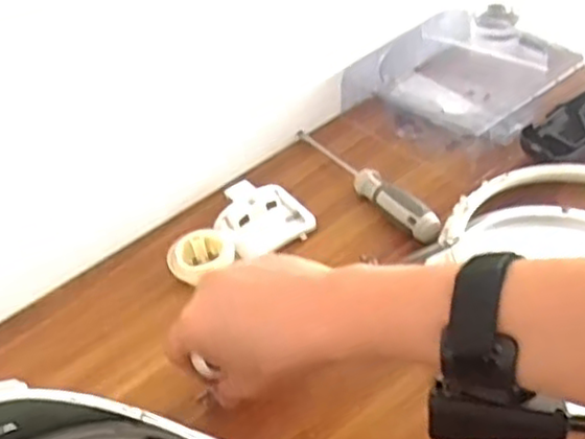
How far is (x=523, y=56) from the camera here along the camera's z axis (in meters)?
0.703

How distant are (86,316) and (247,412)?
167mm

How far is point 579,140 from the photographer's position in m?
0.646

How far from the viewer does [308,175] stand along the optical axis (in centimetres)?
67.0

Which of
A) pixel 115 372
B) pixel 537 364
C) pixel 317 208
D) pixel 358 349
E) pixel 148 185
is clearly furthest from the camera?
pixel 148 185

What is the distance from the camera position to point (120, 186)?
3.476 feet

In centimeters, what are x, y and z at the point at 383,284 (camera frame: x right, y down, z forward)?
(4.7, 3.4, 38.1)

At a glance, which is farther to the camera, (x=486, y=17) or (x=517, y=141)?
(x=486, y=17)

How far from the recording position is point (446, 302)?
35.9 cm

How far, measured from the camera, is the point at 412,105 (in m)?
0.740

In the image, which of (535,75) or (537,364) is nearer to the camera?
(537,364)

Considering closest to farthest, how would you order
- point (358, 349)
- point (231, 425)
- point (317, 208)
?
point (358, 349), point (231, 425), point (317, 208)

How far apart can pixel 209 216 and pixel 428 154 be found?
0.213 m

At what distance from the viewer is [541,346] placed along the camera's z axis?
0.343 m

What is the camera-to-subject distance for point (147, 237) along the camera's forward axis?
2.110 ft

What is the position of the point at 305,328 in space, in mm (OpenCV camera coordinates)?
(7, 58, 394)

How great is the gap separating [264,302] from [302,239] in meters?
0.207

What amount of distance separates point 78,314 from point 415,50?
43.4 centimetres

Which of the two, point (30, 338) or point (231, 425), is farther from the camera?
point (30, 338)

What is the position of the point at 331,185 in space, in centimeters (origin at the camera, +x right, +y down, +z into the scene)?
(3.5, -3.0, 65.5)

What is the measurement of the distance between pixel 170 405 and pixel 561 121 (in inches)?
16.44

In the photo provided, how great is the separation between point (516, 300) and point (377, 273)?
0.073 m

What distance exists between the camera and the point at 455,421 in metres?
0.394
